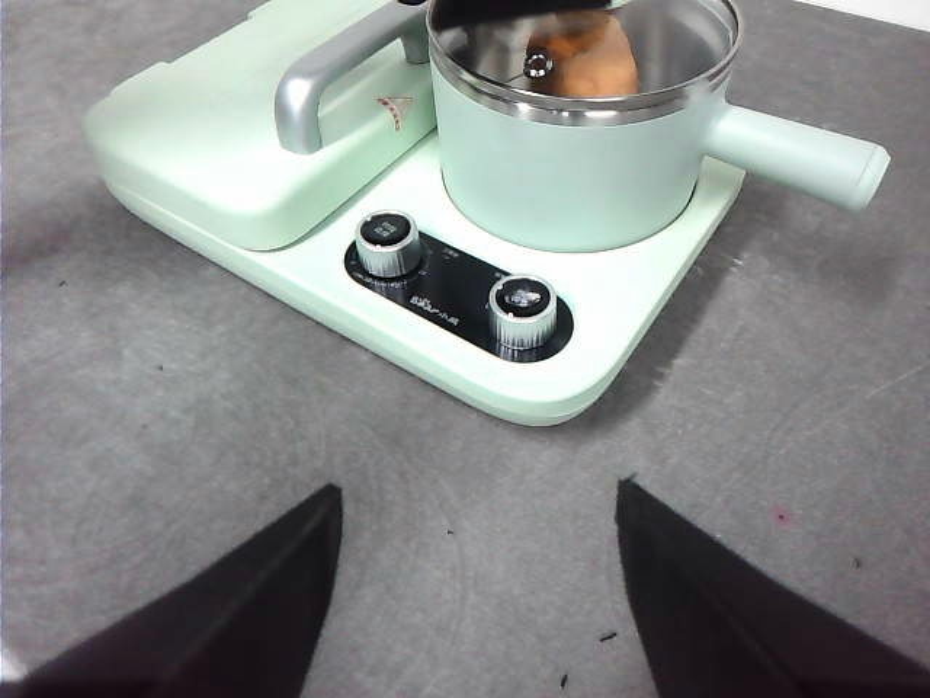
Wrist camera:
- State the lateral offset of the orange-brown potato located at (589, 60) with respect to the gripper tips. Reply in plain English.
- Just about 0.056 metres right.
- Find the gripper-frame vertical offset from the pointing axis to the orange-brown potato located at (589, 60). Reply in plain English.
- 0.087 metres up relative to the gripper axis.
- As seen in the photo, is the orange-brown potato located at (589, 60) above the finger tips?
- Yes.
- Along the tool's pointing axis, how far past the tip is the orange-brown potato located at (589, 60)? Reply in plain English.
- I'd say 0.258 metres.
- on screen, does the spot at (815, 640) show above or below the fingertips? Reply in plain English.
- In the image, the spot at (815, 640) is below the fingertips.
